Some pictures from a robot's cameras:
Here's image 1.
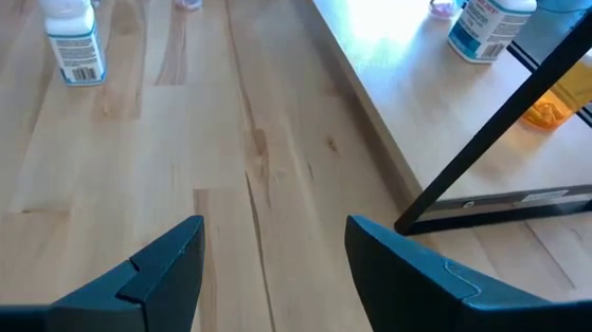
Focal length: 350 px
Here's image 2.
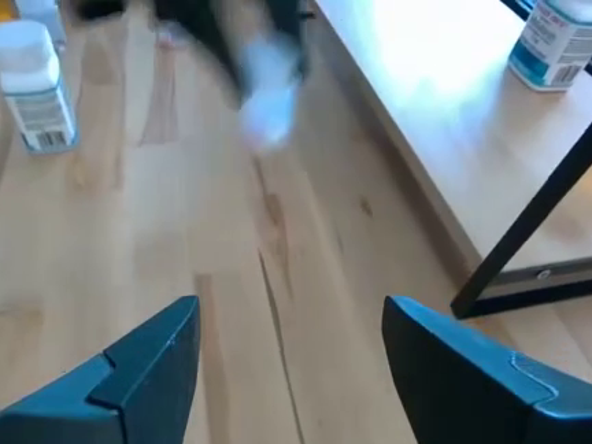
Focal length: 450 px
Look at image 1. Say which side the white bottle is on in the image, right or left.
left

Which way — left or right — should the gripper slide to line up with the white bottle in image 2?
left

